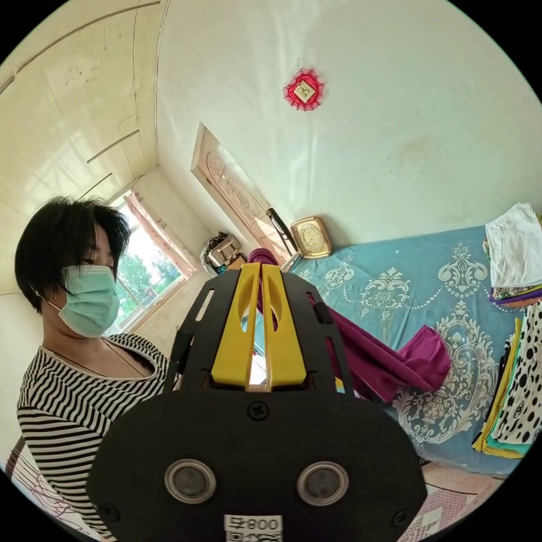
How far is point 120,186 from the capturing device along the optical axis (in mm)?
3051

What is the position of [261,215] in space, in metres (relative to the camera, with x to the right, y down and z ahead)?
(-0.127, -0.777, 2.474)

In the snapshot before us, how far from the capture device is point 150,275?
12.023 ft

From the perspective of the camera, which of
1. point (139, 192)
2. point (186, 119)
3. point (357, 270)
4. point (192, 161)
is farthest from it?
point (139, 192)

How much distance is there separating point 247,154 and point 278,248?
4.805 ft

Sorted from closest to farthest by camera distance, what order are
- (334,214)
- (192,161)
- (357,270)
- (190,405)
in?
(190,405), (357,270), (334,214), (192,161)

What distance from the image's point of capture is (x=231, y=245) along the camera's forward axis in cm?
329.6

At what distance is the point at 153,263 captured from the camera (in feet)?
12.09

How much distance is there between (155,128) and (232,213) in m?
2.26

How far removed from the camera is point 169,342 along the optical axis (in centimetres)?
362.6

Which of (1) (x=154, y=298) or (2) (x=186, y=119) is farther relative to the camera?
(1) (x=154, y=298)

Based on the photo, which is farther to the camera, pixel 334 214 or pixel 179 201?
pixel 179 201

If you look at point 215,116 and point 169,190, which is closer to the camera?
point 215,116

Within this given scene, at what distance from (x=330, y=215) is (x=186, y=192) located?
129.74 inches

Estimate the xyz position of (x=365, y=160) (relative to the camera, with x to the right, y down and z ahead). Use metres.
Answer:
(0.624, -0.710, 0.977)

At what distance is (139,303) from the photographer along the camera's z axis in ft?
11.68

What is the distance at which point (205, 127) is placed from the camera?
1.78m

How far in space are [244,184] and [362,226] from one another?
62.04 inches

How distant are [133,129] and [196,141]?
133.1 cm

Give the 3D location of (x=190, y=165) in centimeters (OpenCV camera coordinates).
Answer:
(-133.8, -178.4, 259.5)

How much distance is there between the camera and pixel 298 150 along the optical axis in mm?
1256

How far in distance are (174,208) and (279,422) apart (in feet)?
14.92

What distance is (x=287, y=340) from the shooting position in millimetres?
72
